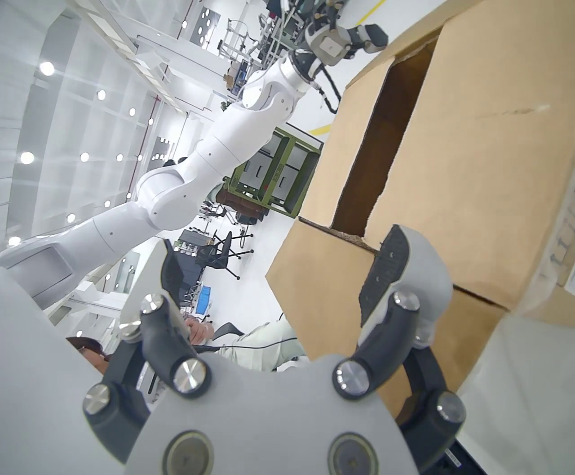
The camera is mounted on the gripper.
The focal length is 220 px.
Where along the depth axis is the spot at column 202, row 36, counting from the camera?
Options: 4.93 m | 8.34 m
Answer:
4.93 m
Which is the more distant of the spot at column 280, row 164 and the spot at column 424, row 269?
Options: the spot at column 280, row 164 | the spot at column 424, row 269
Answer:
the spot at column 280, row 164
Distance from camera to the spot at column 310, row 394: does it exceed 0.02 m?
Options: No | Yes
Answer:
Yes
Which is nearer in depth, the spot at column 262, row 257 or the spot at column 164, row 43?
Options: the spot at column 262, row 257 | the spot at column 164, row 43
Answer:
the spot at column 262, row 257
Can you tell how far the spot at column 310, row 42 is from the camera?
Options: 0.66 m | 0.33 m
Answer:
0.33 m
